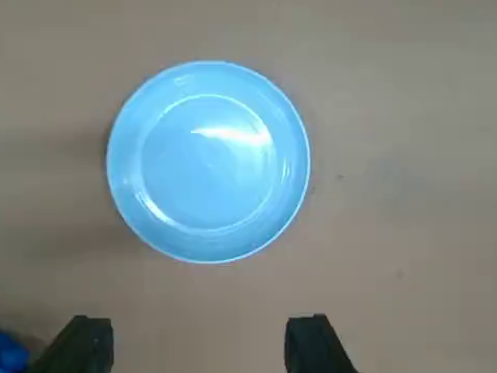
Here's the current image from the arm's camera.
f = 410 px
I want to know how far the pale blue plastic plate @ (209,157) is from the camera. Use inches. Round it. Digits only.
16
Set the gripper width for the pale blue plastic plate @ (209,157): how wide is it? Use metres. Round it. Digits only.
0.20
